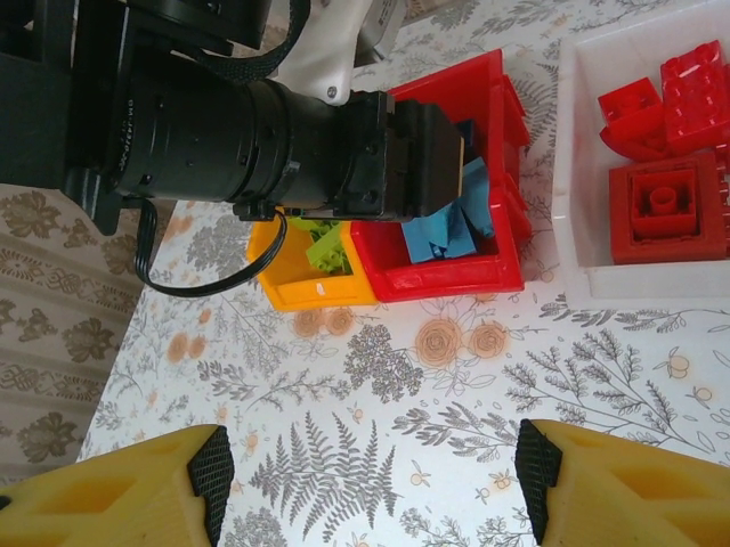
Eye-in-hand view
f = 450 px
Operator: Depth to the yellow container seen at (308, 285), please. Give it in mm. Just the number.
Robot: 405
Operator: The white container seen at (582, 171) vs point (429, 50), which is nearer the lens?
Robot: white container seen at (582, 171)
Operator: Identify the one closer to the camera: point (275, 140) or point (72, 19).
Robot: point (72, 19)
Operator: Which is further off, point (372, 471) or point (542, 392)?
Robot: point (372, 471)
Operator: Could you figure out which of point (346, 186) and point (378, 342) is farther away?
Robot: point (378, 342)
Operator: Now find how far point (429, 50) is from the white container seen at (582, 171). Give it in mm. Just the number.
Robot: 292
